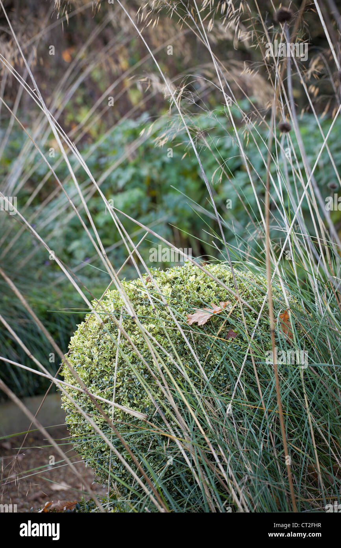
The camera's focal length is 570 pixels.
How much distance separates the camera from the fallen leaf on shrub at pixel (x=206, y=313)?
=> 116.8 centimeters.
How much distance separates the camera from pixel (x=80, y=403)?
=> 118.3 centimeters.
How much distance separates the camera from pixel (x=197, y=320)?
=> 115.2 centimeters.
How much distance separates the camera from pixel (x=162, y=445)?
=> 105.9 centimeters.
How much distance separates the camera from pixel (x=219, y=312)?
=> 116.2 centimeters.
